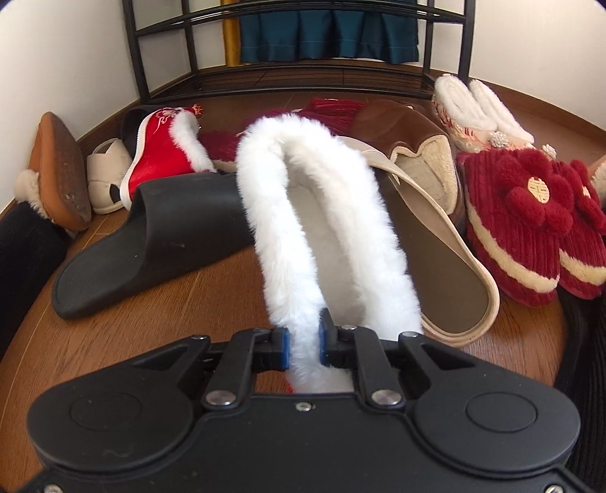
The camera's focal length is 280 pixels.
Depth-wise, which is further back, the point at <78, 185> or the point at <144, 320>? Tell me briefly. The point at <78, 185> is more distant.
Find the depth of the red shoe located at <159, 152>. A rough figure will do. Tell me briefly. (Use 'n/a' if it's out of view.) About 31 centimeters.
Order the point at <167, 116> and the point at <374, 206> by distance to the camera: which is closest? Tell me briefly. The point at <374, 206>.
Locate the floor with one point. (Use 'n/a' if it's out of view.) <189, 303>
dist the point at <301, 260> to the black slide located at <152, 235>? A rough figure will do. Tell me briefly. (Use 'n/a' if it's out of view.) Straight line: 16 centimeters.
